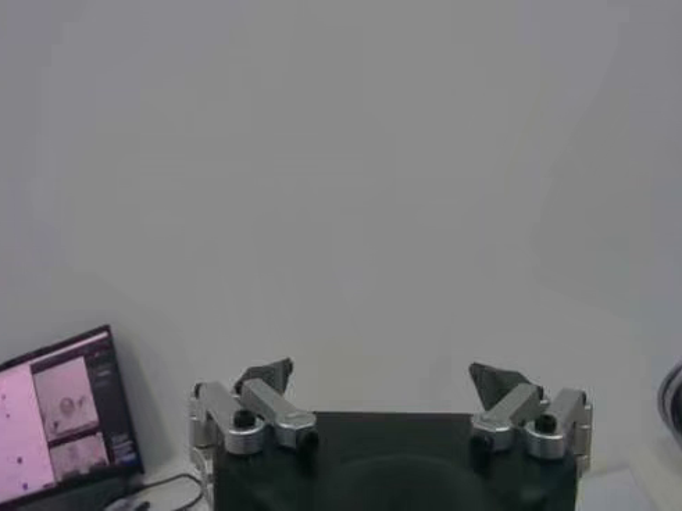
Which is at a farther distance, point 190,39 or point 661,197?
point 190,39

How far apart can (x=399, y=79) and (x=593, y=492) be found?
2.119 feet

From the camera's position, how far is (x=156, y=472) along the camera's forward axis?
0.75 metres

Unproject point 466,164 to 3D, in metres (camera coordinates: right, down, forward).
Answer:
(0.184, -0.133, 0.666)

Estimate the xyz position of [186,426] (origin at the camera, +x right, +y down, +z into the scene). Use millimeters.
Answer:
(-266, 297, 799)

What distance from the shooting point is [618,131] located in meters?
0.61

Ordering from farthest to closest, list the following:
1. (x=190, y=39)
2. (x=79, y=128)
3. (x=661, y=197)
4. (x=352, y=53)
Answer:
(x=79, y=128), (x=190, y=39), (x=352, y=53), (x=661, y=197)

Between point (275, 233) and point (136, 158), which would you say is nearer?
point (275, 233)

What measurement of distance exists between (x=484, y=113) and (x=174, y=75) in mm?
516

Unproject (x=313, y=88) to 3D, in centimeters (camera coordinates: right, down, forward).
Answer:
(-4.3, -26.2, 72.5)

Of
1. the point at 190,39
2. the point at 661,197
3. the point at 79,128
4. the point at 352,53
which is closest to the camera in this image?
the point at 661,197

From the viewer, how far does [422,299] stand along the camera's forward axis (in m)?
0.69

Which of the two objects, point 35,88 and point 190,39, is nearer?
point 190,39

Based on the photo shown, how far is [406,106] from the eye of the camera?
2.252 feet

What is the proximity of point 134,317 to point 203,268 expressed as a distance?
165 millimetres

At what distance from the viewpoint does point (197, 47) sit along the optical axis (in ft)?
2.54

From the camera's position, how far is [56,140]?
86.2 centimetres

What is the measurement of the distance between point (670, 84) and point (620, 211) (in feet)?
0.58

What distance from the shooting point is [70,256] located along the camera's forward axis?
862 millimetres

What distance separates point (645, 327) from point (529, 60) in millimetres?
405

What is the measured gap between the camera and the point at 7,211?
35.34 inches

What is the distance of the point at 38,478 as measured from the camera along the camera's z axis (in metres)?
0.82

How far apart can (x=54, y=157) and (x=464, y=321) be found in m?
0.79
